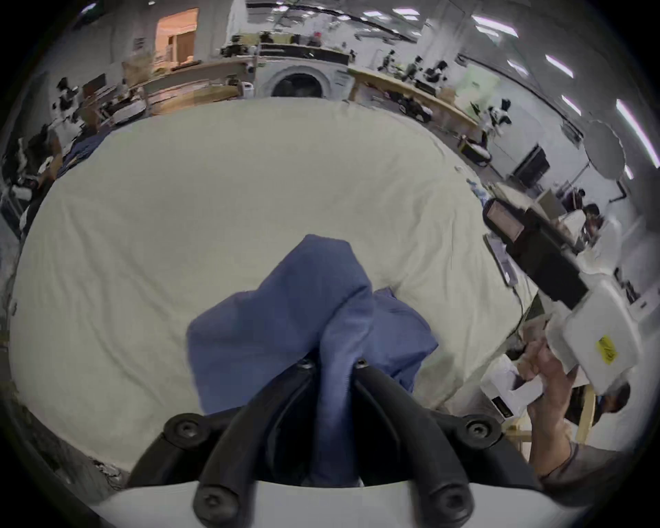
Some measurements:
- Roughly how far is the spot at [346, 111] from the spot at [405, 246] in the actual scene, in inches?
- About 26.4 inches.
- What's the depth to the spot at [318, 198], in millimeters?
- 334 millimeters, roughly.
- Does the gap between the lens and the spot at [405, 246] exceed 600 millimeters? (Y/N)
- N
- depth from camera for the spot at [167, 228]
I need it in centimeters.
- Maybe 23.5 centimeters.
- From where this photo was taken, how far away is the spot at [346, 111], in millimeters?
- Its depth is about 640 millimeters.
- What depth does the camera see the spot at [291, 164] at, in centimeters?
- Roughly 36.9 centimeters.
